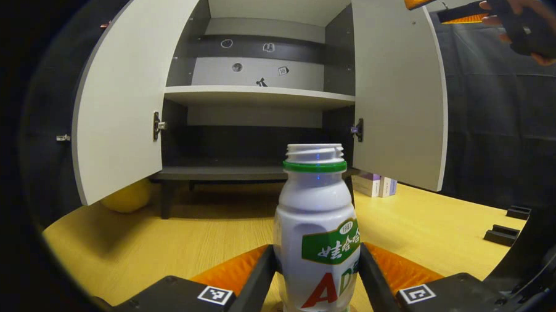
The white bottle @ [316, 237] lies at roughly 10 centimeters from the camera.
Measured from the camera, the spot at [359, 73] is 41 centimeters away.
The spot at [422, 118] appears at a camera distance of 25 centimeters.
